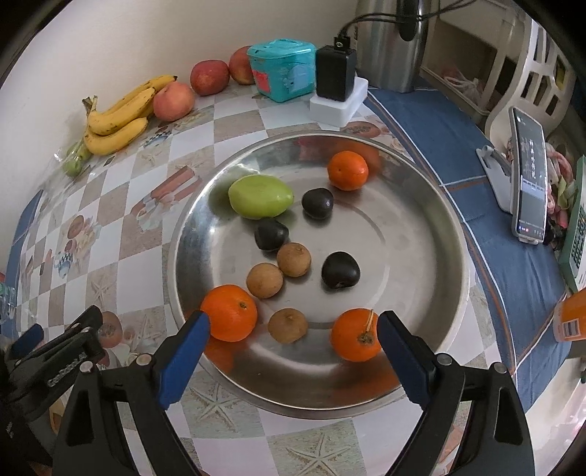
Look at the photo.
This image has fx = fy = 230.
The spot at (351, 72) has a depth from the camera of 192 millimeters.
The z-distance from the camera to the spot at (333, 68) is 182 millimeters.
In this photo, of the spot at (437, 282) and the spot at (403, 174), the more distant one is the spot at (403, 174).
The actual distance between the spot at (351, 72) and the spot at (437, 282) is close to 240 millimeters.
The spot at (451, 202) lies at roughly 192 millimeters from the camera.
